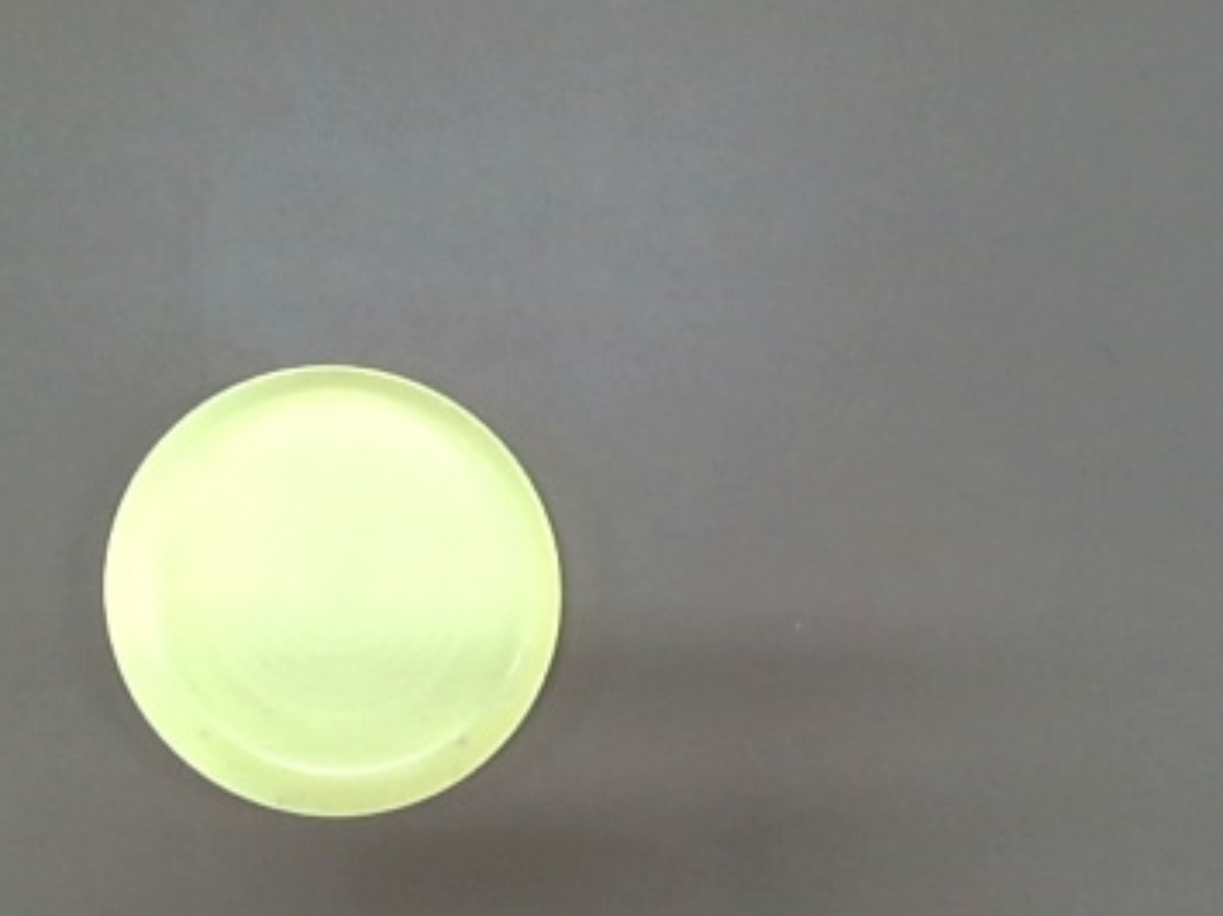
> how wide the yellow plate at (x=332, y=590) is?
Around 18.9 cm, I'd say.
